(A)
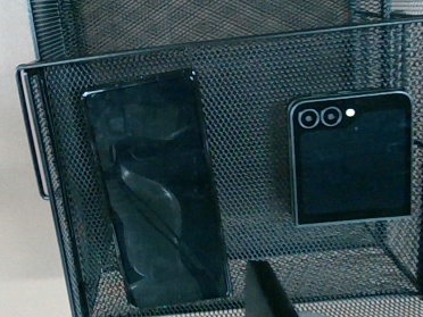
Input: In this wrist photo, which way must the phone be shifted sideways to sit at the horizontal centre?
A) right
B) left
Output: B) left
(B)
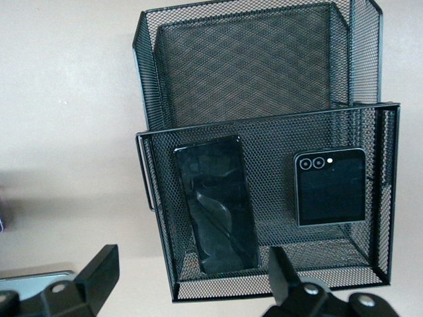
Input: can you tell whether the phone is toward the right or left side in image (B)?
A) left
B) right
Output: B) right
